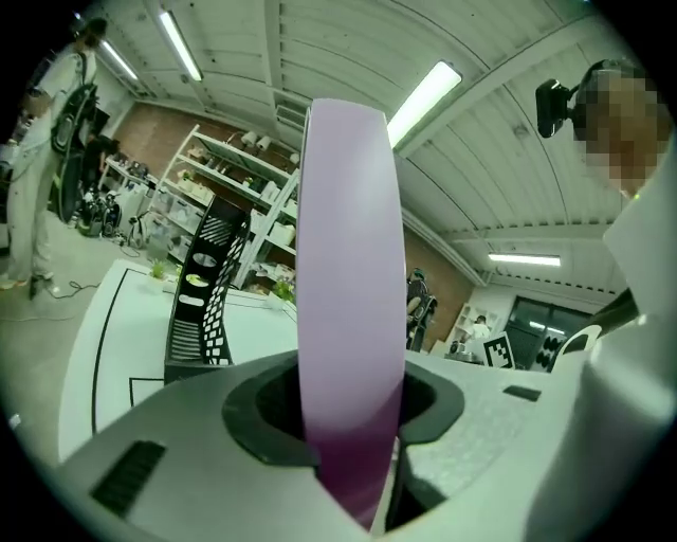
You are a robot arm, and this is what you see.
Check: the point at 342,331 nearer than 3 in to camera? Yes.
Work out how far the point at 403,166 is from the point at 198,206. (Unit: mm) Roughly 3364 mm.
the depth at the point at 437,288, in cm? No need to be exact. About 365 cm.
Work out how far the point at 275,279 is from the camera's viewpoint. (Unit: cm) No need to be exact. Roughly 206 cm.
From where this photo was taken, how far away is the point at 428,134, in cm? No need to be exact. Looks like 129 cm.
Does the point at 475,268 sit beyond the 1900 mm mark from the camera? Yes.
